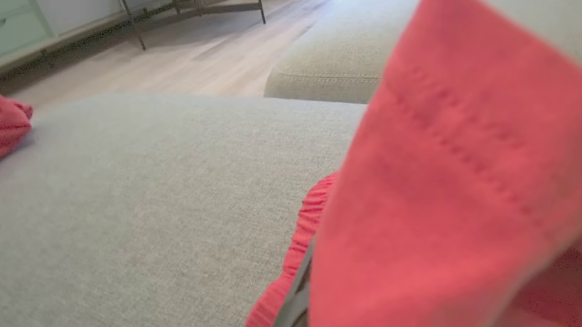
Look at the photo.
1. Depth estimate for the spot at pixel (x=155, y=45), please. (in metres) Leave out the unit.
2.25
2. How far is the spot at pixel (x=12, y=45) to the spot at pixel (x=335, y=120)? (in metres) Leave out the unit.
2.20
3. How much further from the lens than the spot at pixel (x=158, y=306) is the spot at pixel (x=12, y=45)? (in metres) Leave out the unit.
1.75
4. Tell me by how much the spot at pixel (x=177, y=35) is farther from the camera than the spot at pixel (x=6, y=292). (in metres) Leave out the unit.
2.18
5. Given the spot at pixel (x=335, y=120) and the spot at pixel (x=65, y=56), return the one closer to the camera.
spot at pixel (x=335, y=120)
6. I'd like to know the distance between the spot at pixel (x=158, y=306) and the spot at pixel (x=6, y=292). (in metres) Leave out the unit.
0.10
